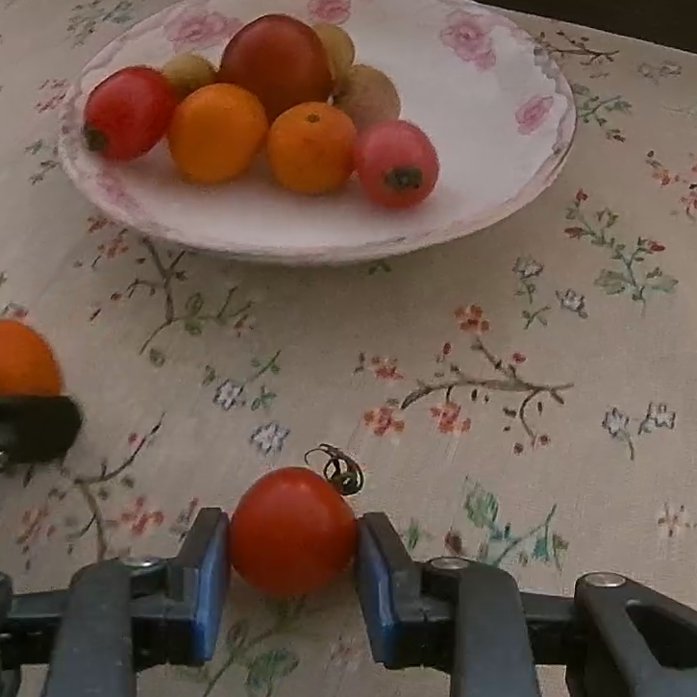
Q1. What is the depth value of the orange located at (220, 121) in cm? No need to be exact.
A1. approximately 23 centimeters

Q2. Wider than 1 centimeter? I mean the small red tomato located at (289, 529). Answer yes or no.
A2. yes

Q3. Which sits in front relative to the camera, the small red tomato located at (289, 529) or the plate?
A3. the small red tomato

